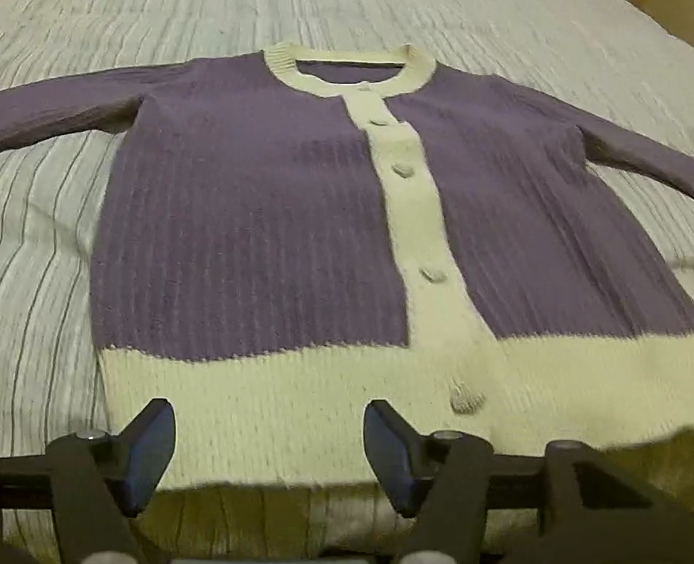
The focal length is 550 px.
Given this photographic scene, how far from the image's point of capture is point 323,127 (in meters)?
0.467

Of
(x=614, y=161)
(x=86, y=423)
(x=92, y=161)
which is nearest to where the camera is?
(x=86, y=423)

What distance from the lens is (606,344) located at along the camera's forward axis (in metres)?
0.325

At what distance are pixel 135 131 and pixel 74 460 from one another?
1.238 ft

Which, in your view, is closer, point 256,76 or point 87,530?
point 87,530

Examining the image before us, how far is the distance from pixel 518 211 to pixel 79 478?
39.3 centimetres

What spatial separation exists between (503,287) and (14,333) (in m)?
0.310

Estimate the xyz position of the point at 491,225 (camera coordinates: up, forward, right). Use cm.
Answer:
(4.2, 39.8, 11.0)

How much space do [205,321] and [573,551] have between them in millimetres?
265

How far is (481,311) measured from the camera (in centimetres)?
33.2

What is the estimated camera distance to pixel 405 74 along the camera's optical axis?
61.8 cm

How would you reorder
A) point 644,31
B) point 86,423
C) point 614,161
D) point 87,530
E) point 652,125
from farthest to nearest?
point 644,31 > point 652,125 > point 614,161 > point 86,423 > point 87,530

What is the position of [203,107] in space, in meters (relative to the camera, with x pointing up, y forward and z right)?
(0.166, 0.480, -0.134)

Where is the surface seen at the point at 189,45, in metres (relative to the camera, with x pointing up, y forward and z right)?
(0.311, 0.637, -0.198)

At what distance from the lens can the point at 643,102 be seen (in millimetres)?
717

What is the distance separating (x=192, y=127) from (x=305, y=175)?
12.1 cm

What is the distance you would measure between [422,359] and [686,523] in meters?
0.235

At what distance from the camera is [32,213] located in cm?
34.6

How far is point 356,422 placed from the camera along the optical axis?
0.274 meters

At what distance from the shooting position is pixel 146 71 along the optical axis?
0.550 meters

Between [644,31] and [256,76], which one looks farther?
[644,31]

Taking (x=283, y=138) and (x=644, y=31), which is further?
(x=644, y=31)

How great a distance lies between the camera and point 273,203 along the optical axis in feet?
1.239
